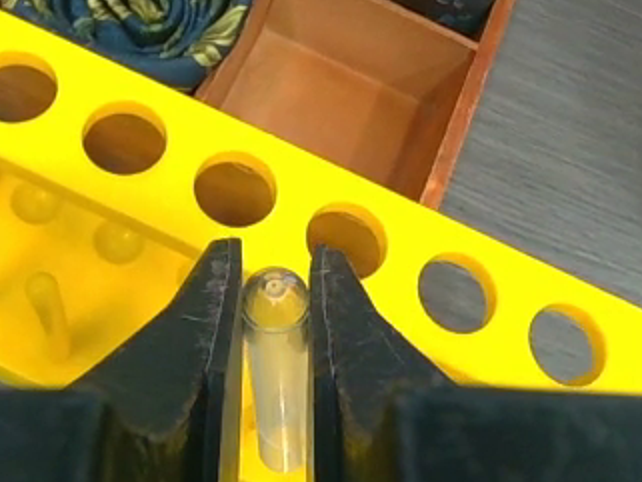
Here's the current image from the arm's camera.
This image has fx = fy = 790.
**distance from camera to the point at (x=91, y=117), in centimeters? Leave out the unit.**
20

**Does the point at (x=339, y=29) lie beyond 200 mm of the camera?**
Yes

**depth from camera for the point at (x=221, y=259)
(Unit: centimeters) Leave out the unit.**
14

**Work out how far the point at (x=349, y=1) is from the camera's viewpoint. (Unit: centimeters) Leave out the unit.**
29

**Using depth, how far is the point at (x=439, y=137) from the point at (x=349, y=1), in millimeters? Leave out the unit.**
63

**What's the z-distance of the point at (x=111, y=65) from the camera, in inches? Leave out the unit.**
8

